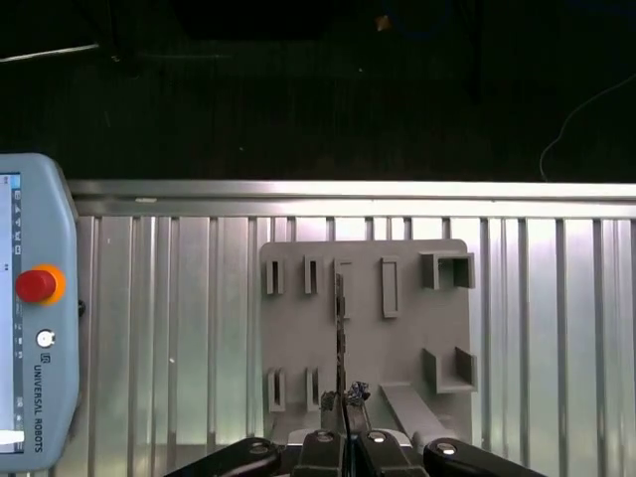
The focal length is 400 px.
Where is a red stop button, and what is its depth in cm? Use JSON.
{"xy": [36, 285], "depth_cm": 33.9}
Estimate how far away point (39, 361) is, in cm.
35.8
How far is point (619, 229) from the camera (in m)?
0.406
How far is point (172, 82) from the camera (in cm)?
119.0
